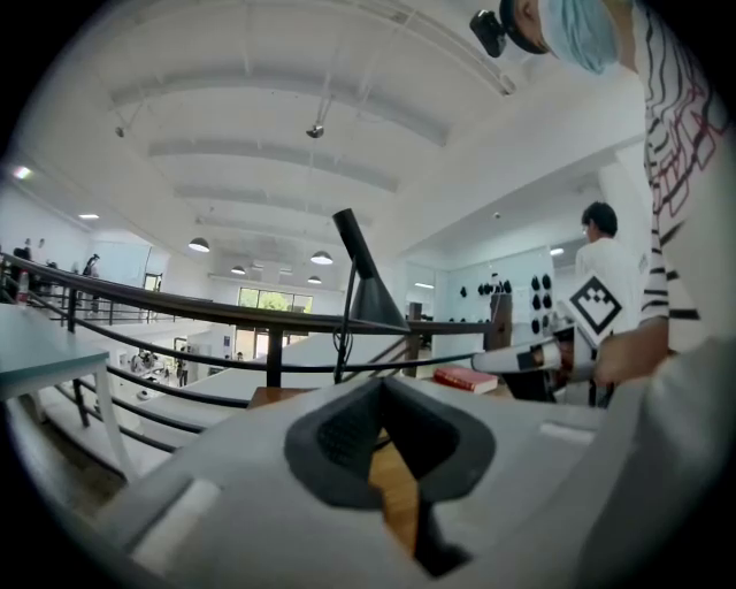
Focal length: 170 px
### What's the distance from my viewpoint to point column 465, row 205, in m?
About 1.819 m.

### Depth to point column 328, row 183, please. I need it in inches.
131.8 in.

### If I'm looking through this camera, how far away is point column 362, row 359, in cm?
232.7 cm from the camera.

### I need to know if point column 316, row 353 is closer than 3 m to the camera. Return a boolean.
true

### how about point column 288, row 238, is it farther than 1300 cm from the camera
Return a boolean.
false

